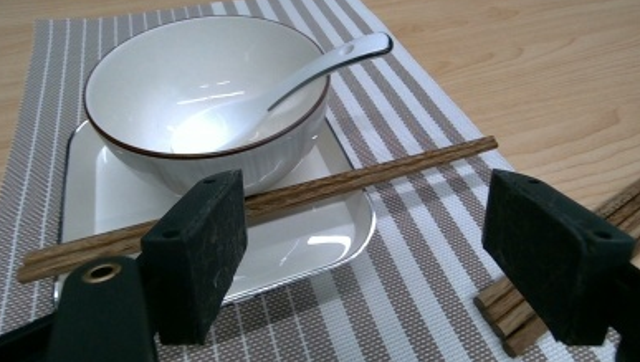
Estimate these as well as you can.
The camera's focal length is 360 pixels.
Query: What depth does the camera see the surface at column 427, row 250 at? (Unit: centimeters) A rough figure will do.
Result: 20
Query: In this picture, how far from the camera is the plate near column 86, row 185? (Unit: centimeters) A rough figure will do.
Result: 21
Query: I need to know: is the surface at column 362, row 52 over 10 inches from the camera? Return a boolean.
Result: false
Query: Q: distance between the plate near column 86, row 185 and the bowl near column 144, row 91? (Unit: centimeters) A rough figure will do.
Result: 6
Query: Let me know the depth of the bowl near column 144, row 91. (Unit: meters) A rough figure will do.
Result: 0.20
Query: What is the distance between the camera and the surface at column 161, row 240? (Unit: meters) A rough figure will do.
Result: 0.07
